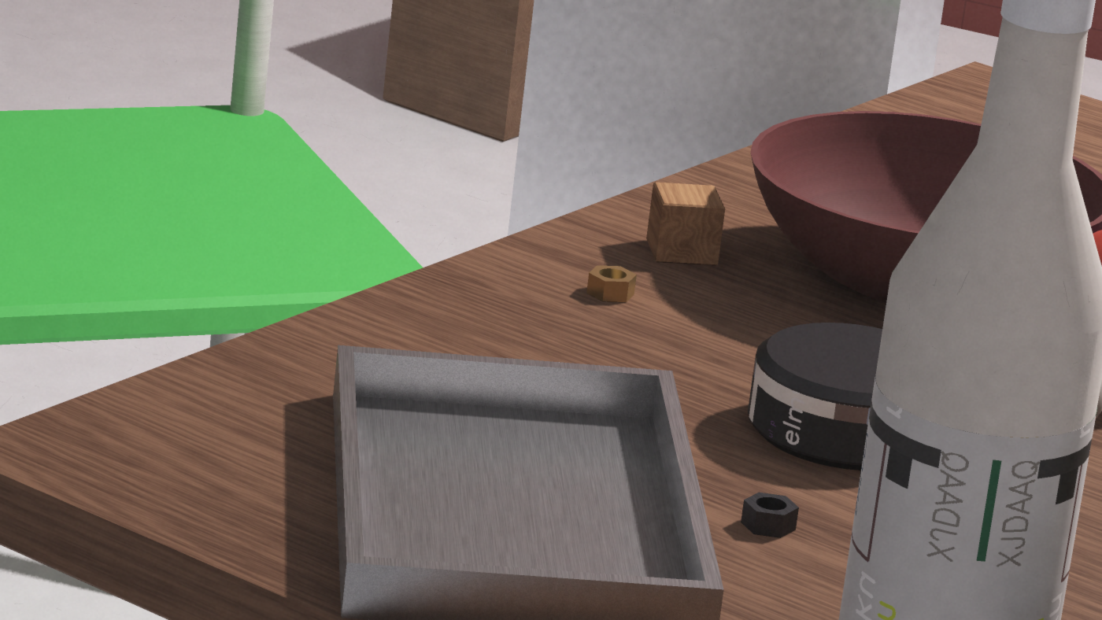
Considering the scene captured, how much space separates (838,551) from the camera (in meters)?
1.633

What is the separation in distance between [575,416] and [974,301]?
39.1cm

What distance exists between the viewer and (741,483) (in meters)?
1.684

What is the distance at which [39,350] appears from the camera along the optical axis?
13.344 feet

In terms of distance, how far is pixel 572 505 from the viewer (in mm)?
1638

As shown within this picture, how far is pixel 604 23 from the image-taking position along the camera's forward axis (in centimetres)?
380.9

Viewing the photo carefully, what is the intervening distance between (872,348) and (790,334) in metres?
0.035

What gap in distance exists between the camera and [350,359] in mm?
1702

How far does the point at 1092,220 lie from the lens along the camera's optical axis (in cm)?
191.6

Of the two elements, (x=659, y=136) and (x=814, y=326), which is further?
(x=659, y=136)

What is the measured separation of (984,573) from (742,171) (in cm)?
68.0

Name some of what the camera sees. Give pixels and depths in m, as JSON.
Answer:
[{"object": "tray", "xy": [515, 492], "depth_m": 1.644}, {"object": "nut", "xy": [769, 514], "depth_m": 1.635}]

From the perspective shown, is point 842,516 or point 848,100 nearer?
point 842,516

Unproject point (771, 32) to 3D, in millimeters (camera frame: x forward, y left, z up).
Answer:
(3701, -198, 250)

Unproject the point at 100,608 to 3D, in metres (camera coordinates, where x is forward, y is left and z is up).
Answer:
(3.550, 0.389, -0.258)

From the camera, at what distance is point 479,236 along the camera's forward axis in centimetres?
450.1

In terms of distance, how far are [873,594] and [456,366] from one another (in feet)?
1.152

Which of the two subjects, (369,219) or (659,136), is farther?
(659,136)
